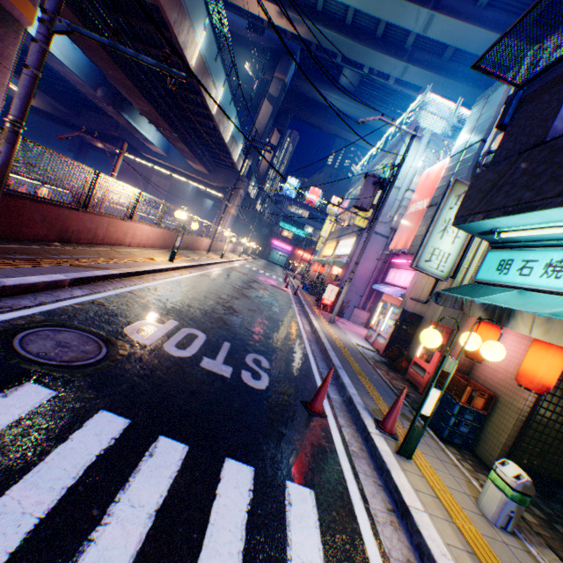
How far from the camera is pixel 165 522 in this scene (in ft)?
7.29

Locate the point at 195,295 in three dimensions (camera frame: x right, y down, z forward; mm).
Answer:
(-2852, 453, 9359)

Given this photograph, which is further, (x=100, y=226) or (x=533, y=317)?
(x=100, y=226)

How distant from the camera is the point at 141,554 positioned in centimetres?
196

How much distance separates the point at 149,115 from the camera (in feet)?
68.4

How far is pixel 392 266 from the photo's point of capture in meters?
17.4

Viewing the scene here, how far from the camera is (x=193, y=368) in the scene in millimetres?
4703

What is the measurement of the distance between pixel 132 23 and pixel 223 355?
52.7 ft

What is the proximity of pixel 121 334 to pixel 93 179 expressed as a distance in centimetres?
557

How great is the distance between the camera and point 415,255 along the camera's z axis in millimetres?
10250

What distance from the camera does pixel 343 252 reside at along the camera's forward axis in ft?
70.5

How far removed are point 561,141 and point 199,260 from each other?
15.0 m

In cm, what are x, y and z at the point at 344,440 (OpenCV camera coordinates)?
(100, 252, 446)

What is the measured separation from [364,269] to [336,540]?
16.2 m

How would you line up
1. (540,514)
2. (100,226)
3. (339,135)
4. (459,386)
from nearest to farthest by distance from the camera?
1. (540,514)
2. (459,386)
3. (100,226)
4. (339,135)

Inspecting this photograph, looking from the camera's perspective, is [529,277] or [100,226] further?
[100,226]

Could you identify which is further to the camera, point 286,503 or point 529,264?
point 529,264

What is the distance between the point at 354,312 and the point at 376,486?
47.3 feet

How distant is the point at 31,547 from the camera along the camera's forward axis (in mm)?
1766

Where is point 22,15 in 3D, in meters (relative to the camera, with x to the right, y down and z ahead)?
(-5.75, -5.90, 6.25)

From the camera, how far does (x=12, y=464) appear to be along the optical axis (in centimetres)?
218

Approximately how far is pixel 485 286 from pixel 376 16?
27.8m

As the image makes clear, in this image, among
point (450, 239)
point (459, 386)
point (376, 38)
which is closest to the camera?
point (459, 386)
